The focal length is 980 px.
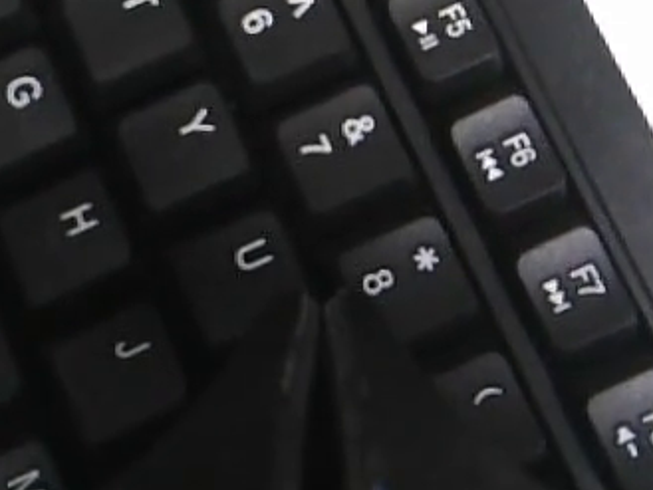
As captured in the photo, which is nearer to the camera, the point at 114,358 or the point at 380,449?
the point at 380,449

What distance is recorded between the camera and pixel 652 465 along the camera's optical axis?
12.6cm

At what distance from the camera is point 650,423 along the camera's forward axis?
0.412 ft

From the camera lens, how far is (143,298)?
12.8 centimetres

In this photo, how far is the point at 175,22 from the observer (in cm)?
12.9

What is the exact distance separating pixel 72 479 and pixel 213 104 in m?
0.051

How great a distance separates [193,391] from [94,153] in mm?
34

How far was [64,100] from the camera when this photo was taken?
5.08 inches

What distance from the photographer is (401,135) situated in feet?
0.424

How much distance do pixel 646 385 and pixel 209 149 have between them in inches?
2.47

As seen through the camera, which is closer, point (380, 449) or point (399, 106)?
point (380, 449)

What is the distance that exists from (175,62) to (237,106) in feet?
0.033

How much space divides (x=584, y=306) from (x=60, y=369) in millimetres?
67

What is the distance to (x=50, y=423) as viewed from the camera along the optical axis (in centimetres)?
12.8

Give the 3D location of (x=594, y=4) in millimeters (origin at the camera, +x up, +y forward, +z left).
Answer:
(37, 150, -41)

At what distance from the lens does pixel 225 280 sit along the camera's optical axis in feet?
0.418

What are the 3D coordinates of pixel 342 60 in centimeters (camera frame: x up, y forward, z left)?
(2.5, 12.9, -0.2)

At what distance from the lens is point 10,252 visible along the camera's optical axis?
128 mm

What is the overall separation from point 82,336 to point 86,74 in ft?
0.113

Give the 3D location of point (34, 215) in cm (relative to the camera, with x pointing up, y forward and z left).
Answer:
(0.4, 12.8, 3.8)
